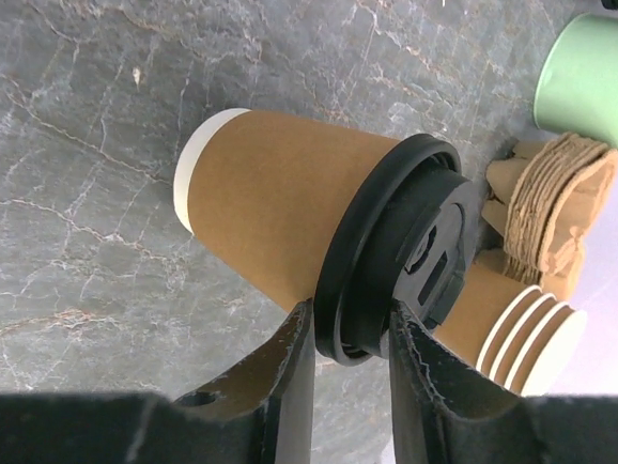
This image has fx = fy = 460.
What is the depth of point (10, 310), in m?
0.183
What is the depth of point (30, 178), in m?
0.167
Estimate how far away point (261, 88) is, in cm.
21.6
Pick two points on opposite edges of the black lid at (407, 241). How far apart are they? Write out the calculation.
Real size ≈ 8.0 cm
Endpoints: (347, 363), (454, 149)
Size in the image = √((454 - 347)² + (363 - 149)²) = 239 px
